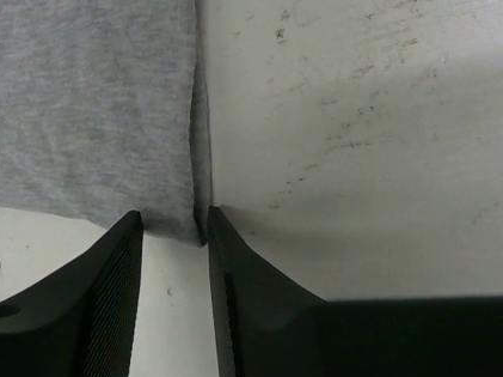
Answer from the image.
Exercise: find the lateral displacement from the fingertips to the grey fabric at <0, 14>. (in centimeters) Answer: 7.1 centimetres left
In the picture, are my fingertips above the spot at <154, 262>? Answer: yes
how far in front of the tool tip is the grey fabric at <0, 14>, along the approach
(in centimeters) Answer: ~8.4 centimetres
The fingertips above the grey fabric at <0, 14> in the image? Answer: no
